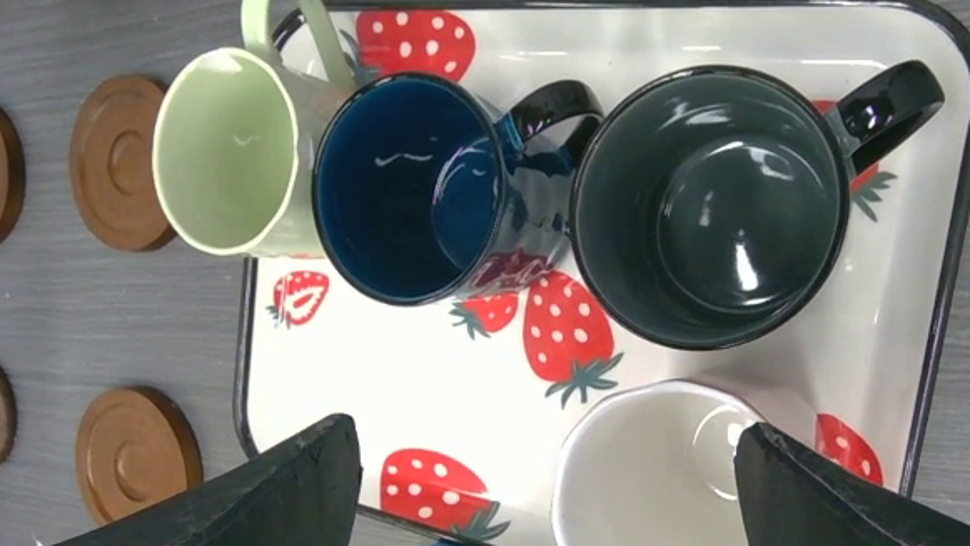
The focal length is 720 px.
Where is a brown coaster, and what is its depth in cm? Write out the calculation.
Pixel: (114, 129)
Endpoints: (112, 80), (124, 250)
Size in pixels = sqrt((124 - 112)^2 + (250 - 80)^2) = 170 px
True size: about 10.7 cm
Distance from the camera = focal length * true size / size in pixels = 720 * 10.7 / 170 = 45.3 cm
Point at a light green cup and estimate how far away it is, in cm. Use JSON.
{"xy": [247, 111], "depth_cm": 33.5}
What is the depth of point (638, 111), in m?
0.24
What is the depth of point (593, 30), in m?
0.33
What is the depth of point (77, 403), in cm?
50.4
